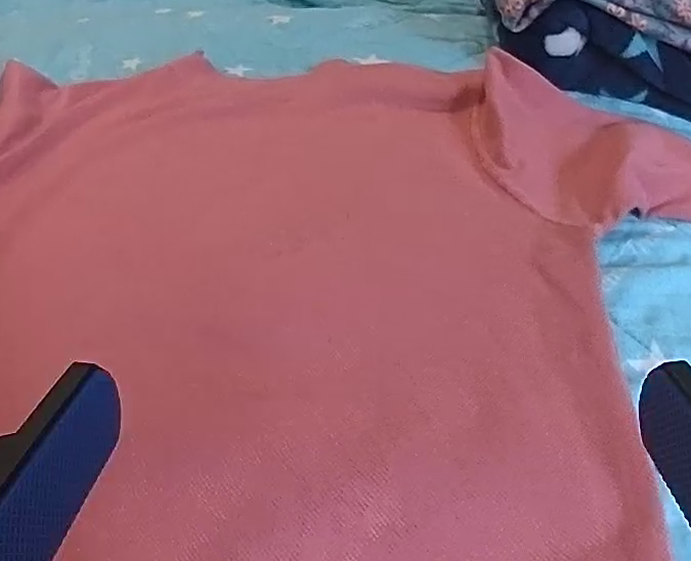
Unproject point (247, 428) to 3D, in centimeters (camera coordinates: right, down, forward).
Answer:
(-3.7, 5.6, 23.4)

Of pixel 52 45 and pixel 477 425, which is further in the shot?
pixel 52 45

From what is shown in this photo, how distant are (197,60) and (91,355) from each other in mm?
274

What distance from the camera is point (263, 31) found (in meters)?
0.522

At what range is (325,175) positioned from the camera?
34.5 cm

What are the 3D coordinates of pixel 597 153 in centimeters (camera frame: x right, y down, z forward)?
(15.1, -7.3, 35.2)

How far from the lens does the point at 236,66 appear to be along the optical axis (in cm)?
47.1

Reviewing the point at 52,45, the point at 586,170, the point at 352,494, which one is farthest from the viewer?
the point at 52,45

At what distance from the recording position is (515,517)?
0.677 ft

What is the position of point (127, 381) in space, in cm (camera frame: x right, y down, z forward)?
(-8.9, 4.3, 24.7)

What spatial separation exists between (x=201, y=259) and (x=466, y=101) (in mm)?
211

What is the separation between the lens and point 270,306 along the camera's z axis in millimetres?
278

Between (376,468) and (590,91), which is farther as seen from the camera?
(590,91)

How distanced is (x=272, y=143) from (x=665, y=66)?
0.296 metres

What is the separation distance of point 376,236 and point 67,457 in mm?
232

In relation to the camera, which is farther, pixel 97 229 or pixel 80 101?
pixel 80 101

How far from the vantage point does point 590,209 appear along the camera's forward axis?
31.9 cm

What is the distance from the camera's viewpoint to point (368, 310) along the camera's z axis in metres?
0.277

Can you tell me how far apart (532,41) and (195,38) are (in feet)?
0.946

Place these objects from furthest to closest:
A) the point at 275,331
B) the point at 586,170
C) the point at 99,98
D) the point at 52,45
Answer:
1. the point at 52,45
2. the point at 99,98
3. the point at 586,170
4. the point at 275,331

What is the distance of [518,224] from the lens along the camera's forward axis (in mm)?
315

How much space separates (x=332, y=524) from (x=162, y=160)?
0.234 metres

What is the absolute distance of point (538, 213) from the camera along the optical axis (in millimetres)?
320
